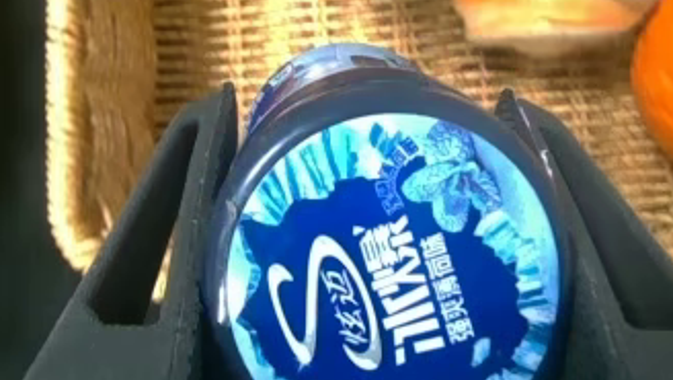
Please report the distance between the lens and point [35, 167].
24.3 cm.

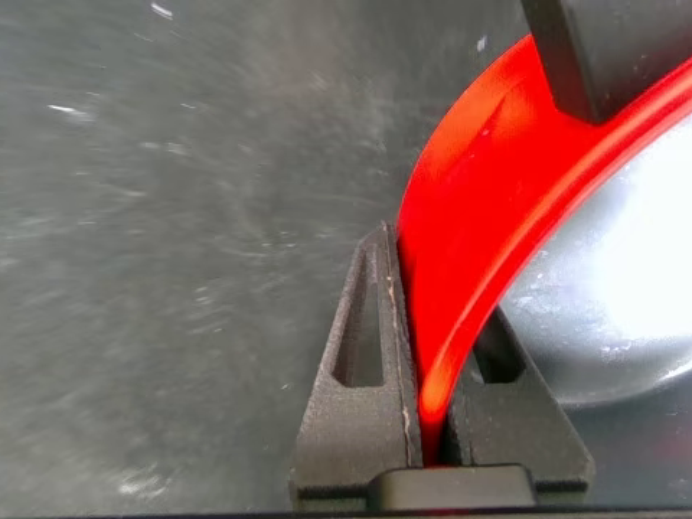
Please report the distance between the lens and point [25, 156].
15.6 cm.

